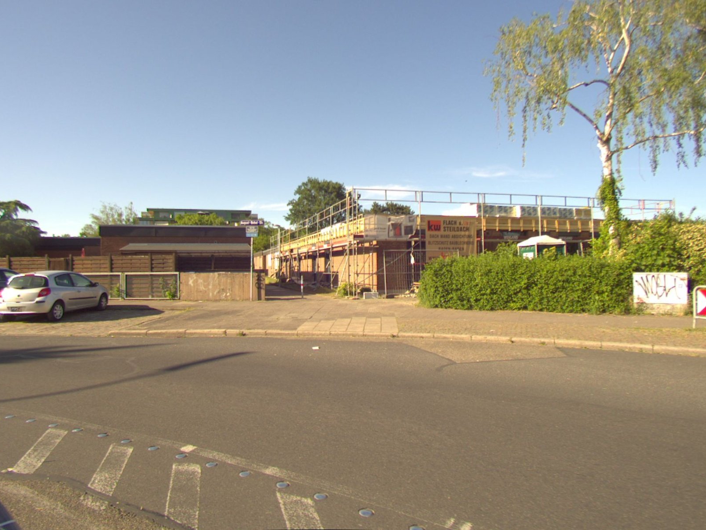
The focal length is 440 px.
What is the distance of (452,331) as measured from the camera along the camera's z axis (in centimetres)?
961

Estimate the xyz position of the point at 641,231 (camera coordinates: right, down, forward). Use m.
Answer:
(8.13, -0.93, 13.10)

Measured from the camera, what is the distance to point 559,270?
12.9 m

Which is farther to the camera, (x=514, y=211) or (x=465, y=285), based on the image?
(x=514, y=211)

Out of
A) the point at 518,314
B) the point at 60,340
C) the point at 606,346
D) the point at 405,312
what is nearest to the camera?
the point at 606,346

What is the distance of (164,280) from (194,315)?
20.3ft

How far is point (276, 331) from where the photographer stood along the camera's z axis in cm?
1021

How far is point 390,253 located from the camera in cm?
1984

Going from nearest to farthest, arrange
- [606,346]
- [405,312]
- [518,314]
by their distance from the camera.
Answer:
[606,346] < [518,314] < [405,312]

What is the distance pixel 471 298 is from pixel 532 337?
489cm

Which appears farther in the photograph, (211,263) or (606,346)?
(211,263)

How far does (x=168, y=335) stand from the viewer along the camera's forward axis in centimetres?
995

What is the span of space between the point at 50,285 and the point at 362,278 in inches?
506

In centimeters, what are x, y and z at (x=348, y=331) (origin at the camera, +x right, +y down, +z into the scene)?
(-11, 146, 998)

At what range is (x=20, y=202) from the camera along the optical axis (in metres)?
27.1

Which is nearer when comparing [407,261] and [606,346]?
[606,346]

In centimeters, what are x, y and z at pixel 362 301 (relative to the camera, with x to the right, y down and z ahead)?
(32, 131, 1640)

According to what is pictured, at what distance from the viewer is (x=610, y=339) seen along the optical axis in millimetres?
8435

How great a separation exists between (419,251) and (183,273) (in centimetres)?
1006

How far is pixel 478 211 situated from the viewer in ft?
72.7

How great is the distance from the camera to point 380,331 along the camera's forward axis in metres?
9.86

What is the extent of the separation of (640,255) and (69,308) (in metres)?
17.1

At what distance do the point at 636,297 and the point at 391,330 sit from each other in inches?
278
